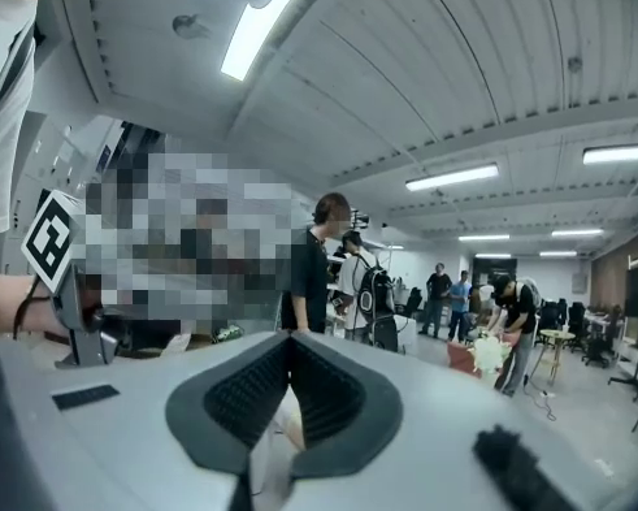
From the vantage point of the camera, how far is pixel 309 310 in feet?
4.190

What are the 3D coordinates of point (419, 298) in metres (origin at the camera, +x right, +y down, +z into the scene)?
(2.200, 0.962, 4.139)

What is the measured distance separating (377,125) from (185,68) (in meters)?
2.250

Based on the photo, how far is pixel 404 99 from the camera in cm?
154.3

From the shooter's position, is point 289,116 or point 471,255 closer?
point 289,116

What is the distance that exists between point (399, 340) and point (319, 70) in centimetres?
354.8

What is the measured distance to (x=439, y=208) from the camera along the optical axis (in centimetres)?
386.9

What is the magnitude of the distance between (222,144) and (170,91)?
39.91 inches

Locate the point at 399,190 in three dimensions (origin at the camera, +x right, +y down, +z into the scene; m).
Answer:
(1.632, -1.262, 3.679)

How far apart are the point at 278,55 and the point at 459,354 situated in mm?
3439

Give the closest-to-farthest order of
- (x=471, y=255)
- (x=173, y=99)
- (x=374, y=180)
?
1. (x=173, y=99)
2. (x=374, y=180)
3. (x=471, y=255)

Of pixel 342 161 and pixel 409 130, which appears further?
pixel 342 161

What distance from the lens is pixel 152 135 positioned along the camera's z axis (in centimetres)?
403.5

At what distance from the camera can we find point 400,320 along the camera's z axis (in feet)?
9.893

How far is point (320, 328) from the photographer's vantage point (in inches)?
52.99

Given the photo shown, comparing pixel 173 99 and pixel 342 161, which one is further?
pixel 342 161

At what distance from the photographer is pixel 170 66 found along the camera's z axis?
3.685ft

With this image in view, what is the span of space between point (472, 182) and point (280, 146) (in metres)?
3.265

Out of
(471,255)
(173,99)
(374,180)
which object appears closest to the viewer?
(173,99)

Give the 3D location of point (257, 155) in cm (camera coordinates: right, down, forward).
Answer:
(-96.0, -160.4, 277.8)

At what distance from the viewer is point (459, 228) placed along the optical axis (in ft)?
16.875

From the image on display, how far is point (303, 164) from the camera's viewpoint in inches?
124.07

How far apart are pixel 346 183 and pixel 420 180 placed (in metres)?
1.226
